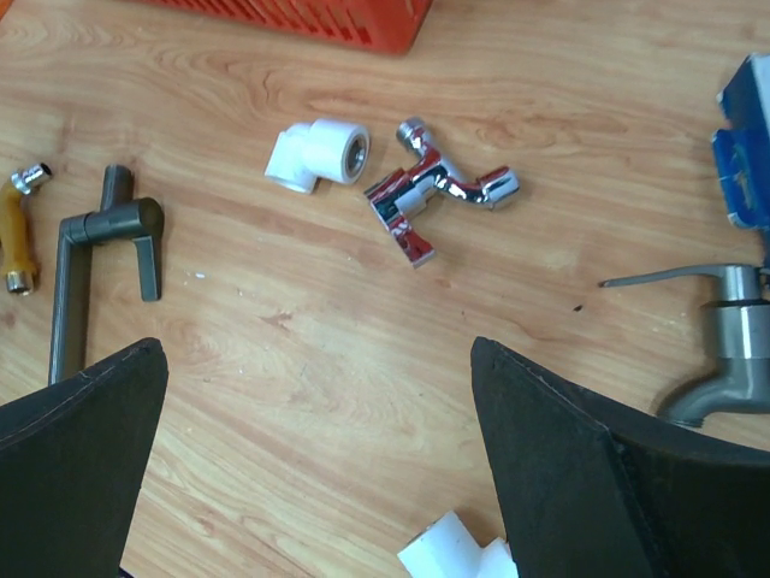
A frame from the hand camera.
Question: If the image were flipped left-to-right, on which side of the grey tap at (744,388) would the white elbow fitting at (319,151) be, right or left?
[A] left
[B] right
Answer: B

Question: Splitting the image down the middle and listing items per half, on which half's list, left or right, does the grey tap not appear?
[A] left
[B] right
Answer: A

